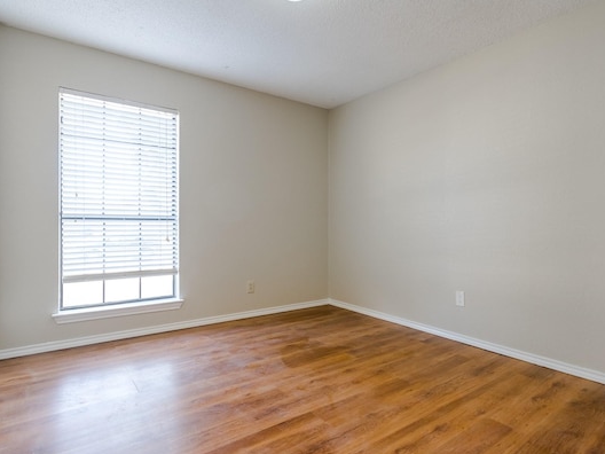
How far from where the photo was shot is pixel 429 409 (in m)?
1.91

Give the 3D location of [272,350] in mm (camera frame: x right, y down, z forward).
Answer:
(-241, 1005, 2908)

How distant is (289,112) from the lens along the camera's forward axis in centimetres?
427

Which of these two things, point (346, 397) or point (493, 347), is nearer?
point (346, 397)

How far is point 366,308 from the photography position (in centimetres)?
405

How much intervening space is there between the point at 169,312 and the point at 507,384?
9.54ft

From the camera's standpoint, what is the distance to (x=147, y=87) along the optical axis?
11.1ft

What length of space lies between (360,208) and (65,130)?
9.50ft

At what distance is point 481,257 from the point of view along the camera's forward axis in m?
2.87

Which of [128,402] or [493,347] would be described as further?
[493,347]

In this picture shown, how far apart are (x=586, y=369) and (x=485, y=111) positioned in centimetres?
205

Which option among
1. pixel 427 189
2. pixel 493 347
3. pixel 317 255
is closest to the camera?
pixel 493 347

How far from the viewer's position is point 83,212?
3.12 m

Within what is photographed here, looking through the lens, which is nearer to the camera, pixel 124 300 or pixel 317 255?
pixel 124 300

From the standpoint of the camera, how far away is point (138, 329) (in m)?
3.34

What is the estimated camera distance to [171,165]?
11.7 ft

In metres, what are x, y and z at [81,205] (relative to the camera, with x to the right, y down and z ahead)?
(-1.85, -0.18, 3.12)

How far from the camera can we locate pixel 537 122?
2.50 metres

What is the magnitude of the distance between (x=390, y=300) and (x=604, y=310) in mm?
1890

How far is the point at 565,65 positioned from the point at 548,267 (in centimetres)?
143

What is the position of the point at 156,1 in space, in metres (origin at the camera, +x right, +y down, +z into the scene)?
(-0.96, -1.50, 2.42)

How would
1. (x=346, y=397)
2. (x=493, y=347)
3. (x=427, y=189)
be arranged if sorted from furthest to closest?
1. (x=427, y=189)
2. (x=493, y=347)
3. (x=346, y=397)

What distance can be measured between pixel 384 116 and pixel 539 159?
1.71 m
